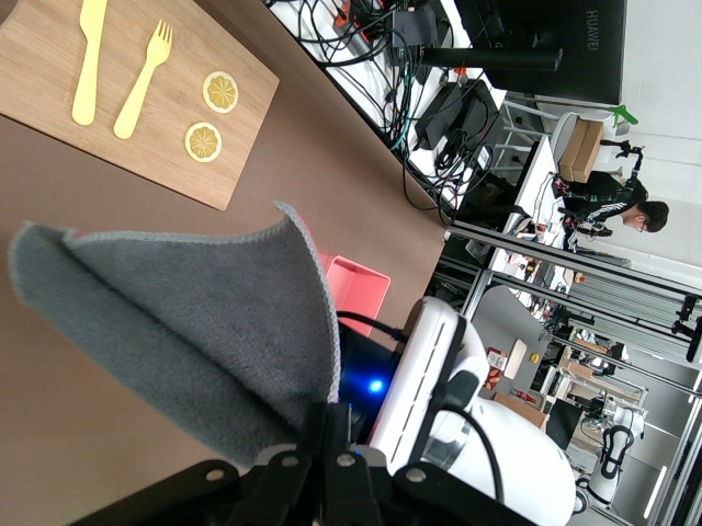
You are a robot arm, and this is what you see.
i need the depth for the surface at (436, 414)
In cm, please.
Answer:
Approximately 26.5 centimeters
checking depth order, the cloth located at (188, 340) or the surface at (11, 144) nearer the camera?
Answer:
The cloth located at (188, 340)
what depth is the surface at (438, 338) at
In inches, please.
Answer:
Approximately 10.5 inches
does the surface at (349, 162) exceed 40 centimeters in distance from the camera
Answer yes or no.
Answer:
Yes
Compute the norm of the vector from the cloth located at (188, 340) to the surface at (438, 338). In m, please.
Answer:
Approximately 0.148 meters
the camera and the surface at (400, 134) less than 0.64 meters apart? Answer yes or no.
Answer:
No
